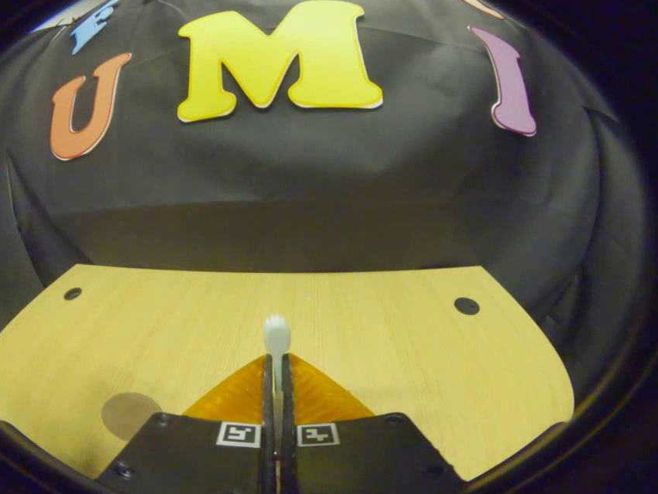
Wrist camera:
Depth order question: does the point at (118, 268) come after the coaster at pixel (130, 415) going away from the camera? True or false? true
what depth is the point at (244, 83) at approximately 321mm
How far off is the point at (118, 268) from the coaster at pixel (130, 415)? approximately 430mm
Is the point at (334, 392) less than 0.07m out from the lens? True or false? false
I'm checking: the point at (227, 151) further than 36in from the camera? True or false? false
